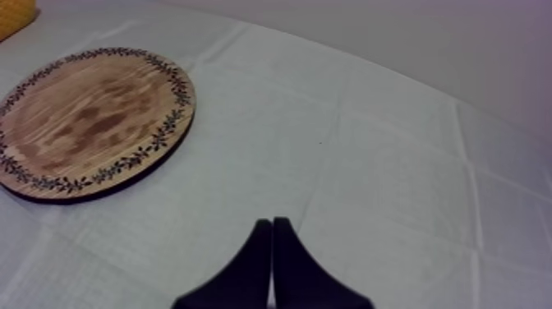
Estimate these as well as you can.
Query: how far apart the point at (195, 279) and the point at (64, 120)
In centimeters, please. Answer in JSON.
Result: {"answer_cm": 26.2}
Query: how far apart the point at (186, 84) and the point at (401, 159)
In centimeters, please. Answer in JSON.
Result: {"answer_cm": 31.0}
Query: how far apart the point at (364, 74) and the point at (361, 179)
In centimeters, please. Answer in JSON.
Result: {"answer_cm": 25.8}
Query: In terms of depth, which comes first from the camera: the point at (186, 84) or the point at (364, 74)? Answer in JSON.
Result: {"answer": "point at (186, 84)"}
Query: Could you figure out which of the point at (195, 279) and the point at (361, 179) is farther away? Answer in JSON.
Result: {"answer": "point at (361, 179)"}
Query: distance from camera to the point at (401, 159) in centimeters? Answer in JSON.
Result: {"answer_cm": 41.7}
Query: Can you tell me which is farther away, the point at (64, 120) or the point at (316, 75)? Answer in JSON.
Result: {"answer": "point at (316, 75)"}
